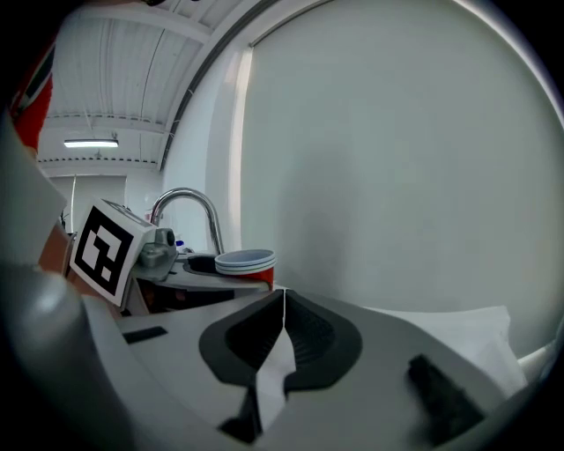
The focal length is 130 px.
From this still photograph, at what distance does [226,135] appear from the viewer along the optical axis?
20.94 inches

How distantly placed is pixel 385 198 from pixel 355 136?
0.584 feet

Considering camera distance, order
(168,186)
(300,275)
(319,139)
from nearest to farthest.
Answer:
(319,139), (300,275), (168,186)

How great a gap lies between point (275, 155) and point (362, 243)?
15.77 inches

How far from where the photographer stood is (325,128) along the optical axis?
328 millimetres

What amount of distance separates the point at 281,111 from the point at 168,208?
1241mm

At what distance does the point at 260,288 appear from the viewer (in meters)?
0.114

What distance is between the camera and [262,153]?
1.607 ft

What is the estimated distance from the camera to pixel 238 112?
560 millimetres

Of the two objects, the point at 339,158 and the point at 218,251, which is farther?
the point at 339,158

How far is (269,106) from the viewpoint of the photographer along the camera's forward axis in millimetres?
459

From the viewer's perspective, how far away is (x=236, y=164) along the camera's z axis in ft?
1.869

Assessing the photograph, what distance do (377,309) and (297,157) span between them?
488 mm

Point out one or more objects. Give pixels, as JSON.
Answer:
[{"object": "cup", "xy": [246, 262]}]

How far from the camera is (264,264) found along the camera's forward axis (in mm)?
133

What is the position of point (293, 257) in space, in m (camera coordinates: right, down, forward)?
(0.035, 0.105, 0.418)

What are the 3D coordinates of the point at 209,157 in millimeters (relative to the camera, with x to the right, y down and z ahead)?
(-308, -283, 478)

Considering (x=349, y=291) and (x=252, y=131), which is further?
(x=252, y=131)
